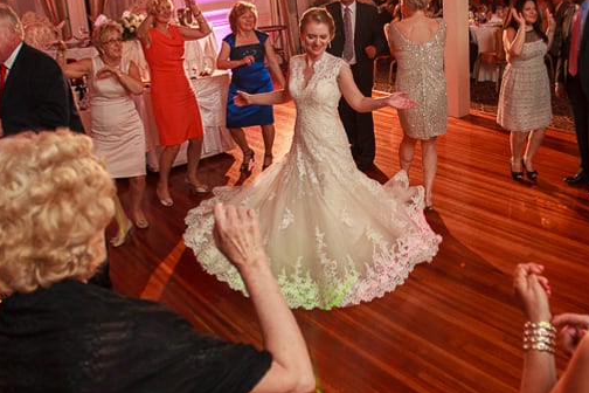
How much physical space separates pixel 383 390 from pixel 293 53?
27.9ft

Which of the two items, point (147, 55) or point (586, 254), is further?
point (147, 55)

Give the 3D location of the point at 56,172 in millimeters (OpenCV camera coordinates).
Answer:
(-436, -47, 1402)

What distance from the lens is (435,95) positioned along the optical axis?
504 centimetres

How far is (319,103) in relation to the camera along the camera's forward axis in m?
4.22

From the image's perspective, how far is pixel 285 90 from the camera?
4499mm

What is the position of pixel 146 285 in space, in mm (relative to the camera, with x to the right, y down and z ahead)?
(-862, 523, 4466)

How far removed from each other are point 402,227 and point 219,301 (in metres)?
1.16

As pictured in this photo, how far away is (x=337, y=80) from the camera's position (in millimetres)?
4249

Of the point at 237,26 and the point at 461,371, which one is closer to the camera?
the point at 461,371

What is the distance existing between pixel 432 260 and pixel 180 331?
317 centimetres

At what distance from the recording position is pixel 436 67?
504 cm

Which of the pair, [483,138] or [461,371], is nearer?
[461,371]

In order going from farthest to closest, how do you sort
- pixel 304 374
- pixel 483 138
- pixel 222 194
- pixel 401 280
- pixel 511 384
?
pixel 483 138 > pixel 222 194 > pixel 401 280 > pixel 511 384 > pixel 304 374

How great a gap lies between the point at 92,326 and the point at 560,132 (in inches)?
237

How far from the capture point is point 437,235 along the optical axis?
455cm

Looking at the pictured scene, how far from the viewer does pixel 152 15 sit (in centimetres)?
538

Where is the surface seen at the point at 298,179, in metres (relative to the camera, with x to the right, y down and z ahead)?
(0.03, -0.10, 4.32)

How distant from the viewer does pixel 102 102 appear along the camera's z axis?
513 cm

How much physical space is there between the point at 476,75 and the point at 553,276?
5.42 meters

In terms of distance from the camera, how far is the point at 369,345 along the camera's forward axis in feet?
11.8

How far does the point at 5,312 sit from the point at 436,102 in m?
4.05

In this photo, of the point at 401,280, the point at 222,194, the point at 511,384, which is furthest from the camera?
the point at 222,194
